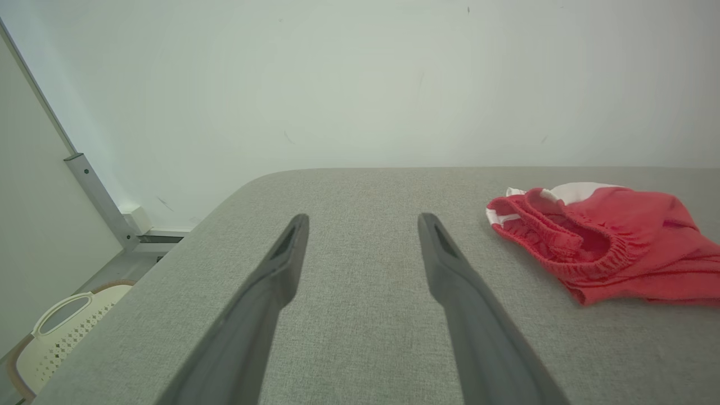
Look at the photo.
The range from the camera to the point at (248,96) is 64 cm.
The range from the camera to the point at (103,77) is 67 cm.
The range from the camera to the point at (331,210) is 38 cm.
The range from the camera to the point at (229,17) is 56 cm.
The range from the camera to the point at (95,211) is 75 cm.
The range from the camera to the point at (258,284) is 7 cm.
